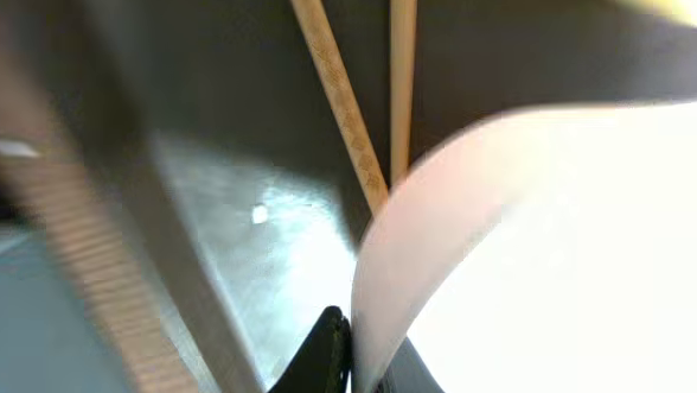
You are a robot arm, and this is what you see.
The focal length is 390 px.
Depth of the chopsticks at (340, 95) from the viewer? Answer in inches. About 5 in
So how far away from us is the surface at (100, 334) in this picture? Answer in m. About 0.14 m
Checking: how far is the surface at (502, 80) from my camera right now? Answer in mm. About 122 mm
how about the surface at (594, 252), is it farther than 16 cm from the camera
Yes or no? No
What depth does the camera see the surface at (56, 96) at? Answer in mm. About 107 mm
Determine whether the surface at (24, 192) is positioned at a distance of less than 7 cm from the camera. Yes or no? No
